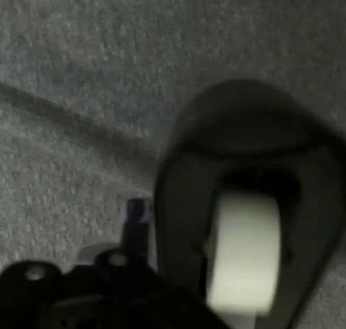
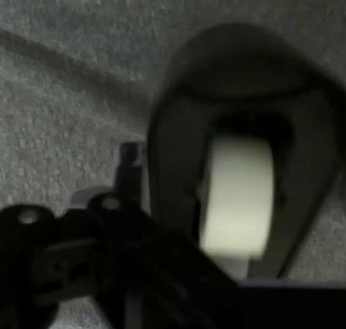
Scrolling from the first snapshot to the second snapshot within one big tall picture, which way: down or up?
down
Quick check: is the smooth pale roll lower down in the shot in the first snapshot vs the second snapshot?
yes
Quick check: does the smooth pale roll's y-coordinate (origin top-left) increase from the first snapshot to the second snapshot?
no
